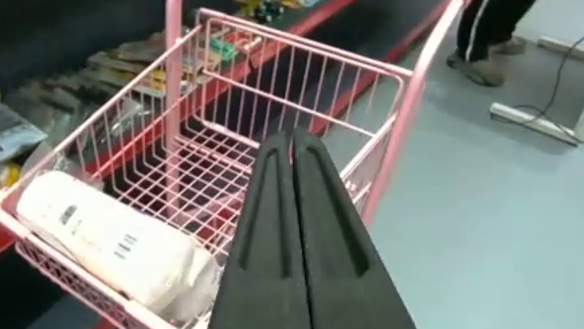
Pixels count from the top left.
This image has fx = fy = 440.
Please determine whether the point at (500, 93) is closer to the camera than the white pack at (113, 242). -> No.
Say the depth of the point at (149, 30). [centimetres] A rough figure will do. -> 113 centimetres.
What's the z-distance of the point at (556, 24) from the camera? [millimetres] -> 2047 millimetres.
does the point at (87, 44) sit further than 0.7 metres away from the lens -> Yes.
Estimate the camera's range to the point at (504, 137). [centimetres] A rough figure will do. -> 150 centimetres.
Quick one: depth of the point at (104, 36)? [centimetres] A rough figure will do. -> 102 centimetres.
